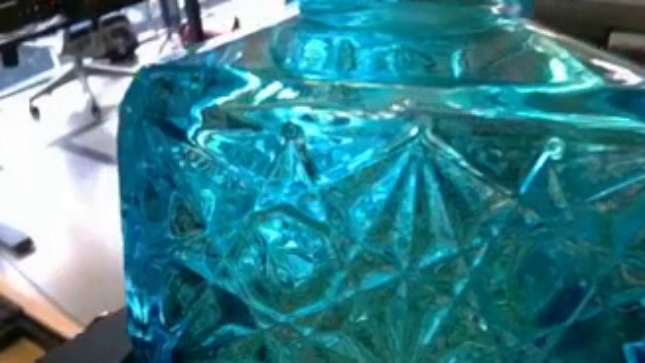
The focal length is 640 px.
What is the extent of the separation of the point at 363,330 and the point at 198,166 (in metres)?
0.026

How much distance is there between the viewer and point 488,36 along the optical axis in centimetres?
7.8

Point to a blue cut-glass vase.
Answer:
(407,219)

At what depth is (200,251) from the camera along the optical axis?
0.237 feet

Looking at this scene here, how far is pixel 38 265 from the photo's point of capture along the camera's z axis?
7.836 feet

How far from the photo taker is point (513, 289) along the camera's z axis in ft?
0.226

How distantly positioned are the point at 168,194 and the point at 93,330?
0.024m

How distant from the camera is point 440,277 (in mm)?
69

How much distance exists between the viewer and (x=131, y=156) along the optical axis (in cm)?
7.5

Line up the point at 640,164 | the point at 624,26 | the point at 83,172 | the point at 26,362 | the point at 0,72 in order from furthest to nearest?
the point at 0,72 → the point at 83,172 → the point at 624,26 → the point at 26,362 → the point at 640,164

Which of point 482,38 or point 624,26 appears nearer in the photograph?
point 482,38

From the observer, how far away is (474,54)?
0.249 ft

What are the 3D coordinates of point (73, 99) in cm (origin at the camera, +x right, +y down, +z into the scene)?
(-150.7, -49.5, 387.7)

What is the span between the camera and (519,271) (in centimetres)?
6.8

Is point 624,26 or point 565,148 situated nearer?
point 565,148

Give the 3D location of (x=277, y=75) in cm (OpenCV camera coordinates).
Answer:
(-0.5, -1.2, 7.4)

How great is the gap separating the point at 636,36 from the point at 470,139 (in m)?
3.112

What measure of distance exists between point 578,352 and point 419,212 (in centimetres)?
2.4
